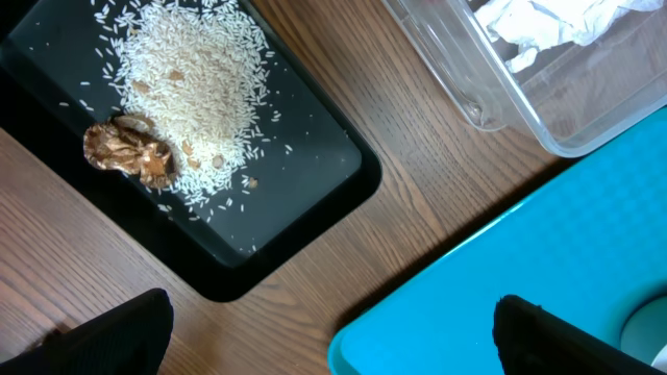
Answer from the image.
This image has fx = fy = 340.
The sideways correction needed to align the end effector with the black tray at column 318, row 181 is 1.5 centimeters to the left.
